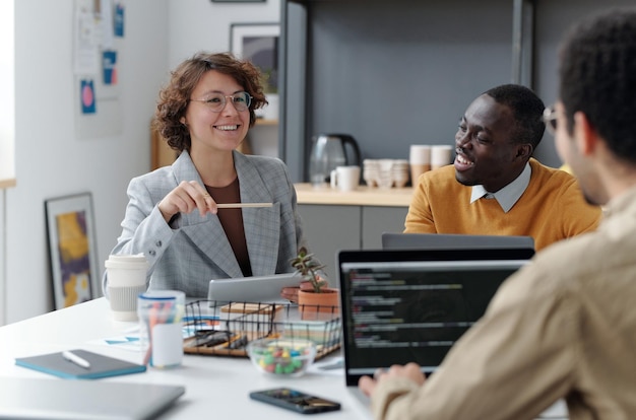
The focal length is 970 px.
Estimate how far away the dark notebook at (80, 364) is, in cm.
179.9
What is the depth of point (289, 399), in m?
1.598
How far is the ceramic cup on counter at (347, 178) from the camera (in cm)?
443.0
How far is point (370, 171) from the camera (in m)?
4.520
